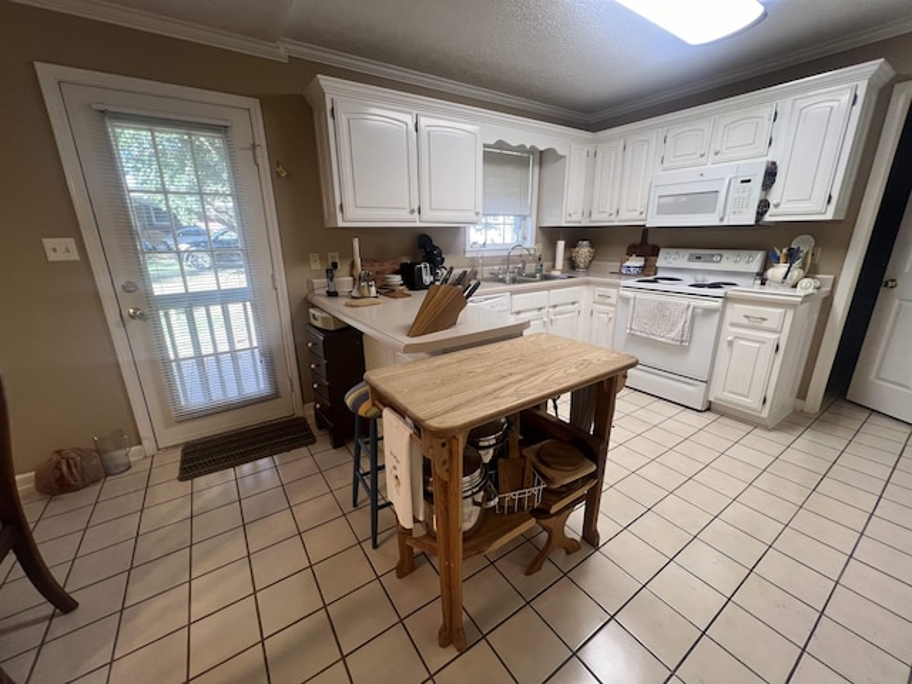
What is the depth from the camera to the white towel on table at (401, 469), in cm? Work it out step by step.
Opposite edges: (399, 415), (404, 529)
Physical span across the line of sight ≈ 36.6 cm
Span in pixels = sqrt((404 - 399)^2 + (529 - 415)^2) = 114 px
Focal length ≈ 360 px
Distance from the camera = focal length * physical span / span in pixels = 360 * 36.6 / 114 = 115.6 cm
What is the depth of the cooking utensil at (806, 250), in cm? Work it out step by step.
Opposite edges: (794, 238), (810, 270)
Physical span across the line of sight ≈ 25.6 cm
Span in pixels = sqrt((810 - 794)^2 + (270 - 238)^2) = 36 px
Distance from the camera = focal length * physical span / span in pixels = 360 * 25.6 / 36 = 256.0 cm
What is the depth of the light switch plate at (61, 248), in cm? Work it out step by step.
Opposite edges: (44, 250), (77, 249)
Physical span across the line of sight ≈ 17.7 cm
Span in pixels = sqrt((77 - 44)^2 + (250 - 249)^2) = 33 px
Distance from the camera = focal length * physical span / span in pixels = 360 * 17.7 / 33 = 193.1 cm
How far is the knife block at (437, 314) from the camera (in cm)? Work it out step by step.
Opposite edges: (407, 335), (463, 288)
Physical span across the line of sight ≈ 31.7 cm
Span in pixels = sqrt((463 - 407)^2 + (335 - 288)^2) = 73 px
Distance from the camera = focal length * physical span / span in pixels = 360 * 31.7 / 73 = 156.3 cm
